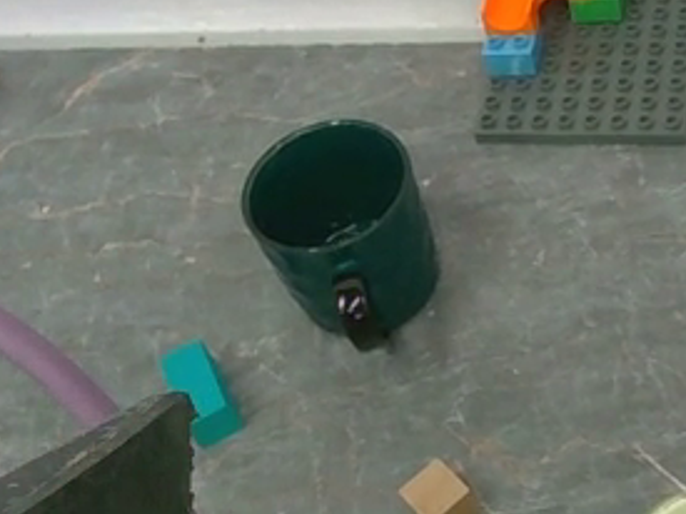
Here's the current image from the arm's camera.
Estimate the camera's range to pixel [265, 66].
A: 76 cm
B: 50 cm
A: 76 cm
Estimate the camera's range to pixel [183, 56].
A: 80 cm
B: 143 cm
A: 80 cm
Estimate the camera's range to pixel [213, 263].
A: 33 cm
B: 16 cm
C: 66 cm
C: 66 cm
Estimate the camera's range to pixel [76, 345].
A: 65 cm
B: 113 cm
A: 65 cm
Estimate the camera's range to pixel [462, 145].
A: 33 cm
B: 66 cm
B: 66 cm
